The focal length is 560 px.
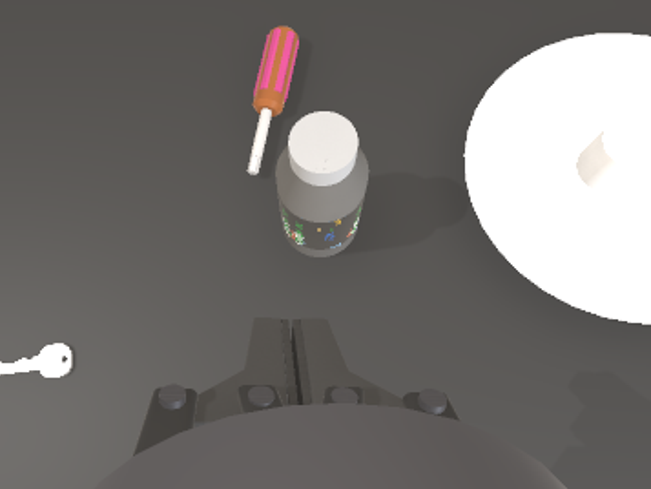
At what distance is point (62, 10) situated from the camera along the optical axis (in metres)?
0.39

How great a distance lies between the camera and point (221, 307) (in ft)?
1.06

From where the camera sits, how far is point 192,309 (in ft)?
1.06

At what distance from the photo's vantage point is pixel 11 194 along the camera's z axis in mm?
343

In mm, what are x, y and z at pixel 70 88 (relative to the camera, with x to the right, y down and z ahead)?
(-175, -107, 368)

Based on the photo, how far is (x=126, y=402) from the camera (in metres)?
0.30

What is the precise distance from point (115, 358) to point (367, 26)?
0.27 m

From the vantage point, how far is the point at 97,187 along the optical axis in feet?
1.13

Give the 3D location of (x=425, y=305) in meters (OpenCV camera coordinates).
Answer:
(0.055, 0.035, 0.328)

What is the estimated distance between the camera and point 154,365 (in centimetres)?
31.2

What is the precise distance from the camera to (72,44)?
0.38 meters
